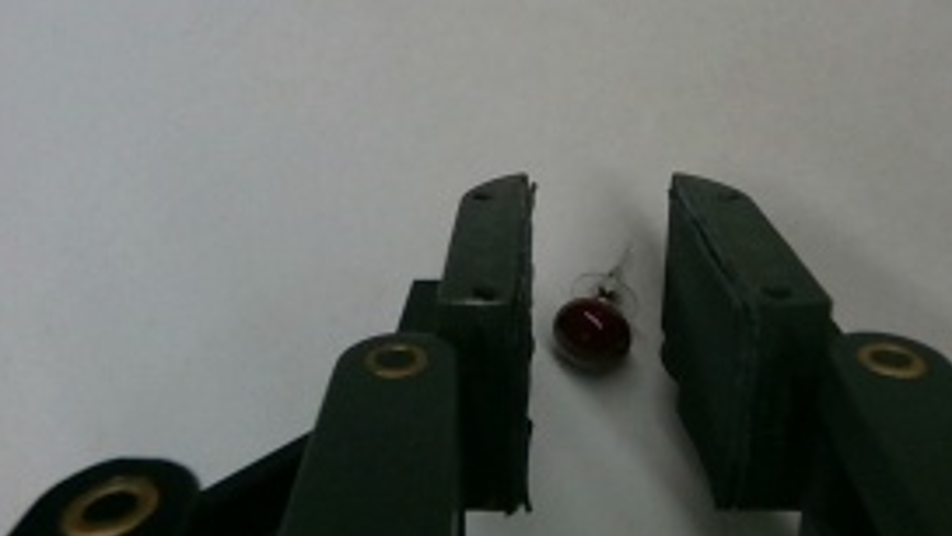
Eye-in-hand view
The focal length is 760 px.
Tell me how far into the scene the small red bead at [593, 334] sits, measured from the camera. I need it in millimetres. In this image, the depth of the small red bead at [593, 334] is roughly 106 mm.
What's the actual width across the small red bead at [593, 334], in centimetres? The real-world width of the small red bead at [593, 334] is close to 1.0 cm.
